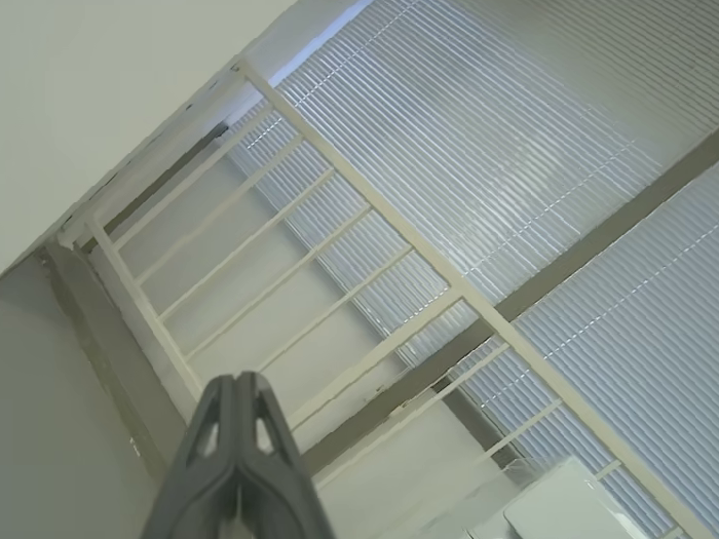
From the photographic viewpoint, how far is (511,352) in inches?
49.47

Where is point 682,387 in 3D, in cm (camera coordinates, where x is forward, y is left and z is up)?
(123.8, -69.7, -26.2)

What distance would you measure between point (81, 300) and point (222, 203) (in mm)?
511

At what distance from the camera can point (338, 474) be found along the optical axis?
1.25m

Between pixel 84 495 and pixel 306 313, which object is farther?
pixel 306 313

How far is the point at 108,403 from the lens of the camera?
124.0cm

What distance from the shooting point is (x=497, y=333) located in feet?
3.88

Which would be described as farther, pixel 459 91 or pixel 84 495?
pixel 459 91

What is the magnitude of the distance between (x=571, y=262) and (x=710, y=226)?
0.993 ft

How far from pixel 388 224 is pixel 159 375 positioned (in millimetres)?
787

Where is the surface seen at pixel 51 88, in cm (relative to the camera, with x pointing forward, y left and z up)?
(104.7, 69.5, 42.0)

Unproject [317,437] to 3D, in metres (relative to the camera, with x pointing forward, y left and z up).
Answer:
(1.286, 0.106, -0.436)

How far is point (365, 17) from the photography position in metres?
1.46

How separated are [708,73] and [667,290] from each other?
1.637 ft

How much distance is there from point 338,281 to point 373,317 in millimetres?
126

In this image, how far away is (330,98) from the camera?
1421mm

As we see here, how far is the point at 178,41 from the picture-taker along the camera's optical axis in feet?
3.63

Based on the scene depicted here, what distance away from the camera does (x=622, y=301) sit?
1283 millimetres

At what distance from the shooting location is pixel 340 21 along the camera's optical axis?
4.734 ft

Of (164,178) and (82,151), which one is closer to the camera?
(82,151)

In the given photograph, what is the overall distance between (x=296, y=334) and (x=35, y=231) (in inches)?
27.84
